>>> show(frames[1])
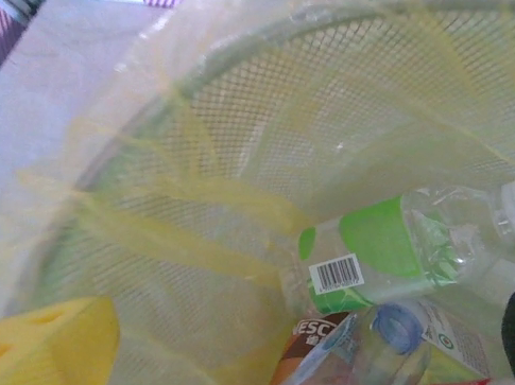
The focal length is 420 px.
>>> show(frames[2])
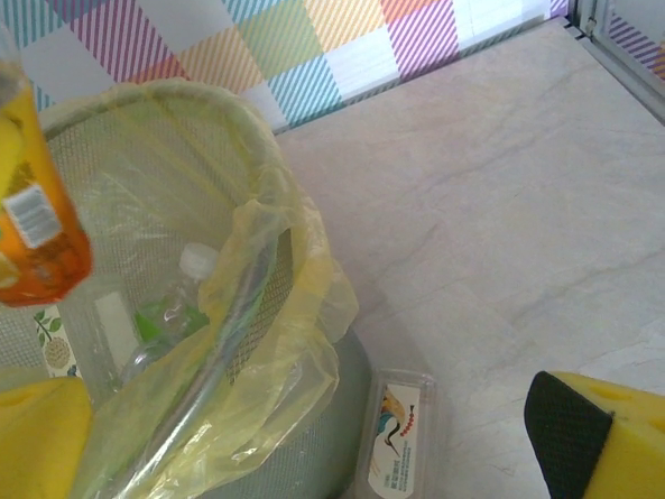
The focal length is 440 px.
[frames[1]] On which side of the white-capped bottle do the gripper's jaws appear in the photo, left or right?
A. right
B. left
B.
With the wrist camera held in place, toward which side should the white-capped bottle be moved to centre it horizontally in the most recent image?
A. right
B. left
A.
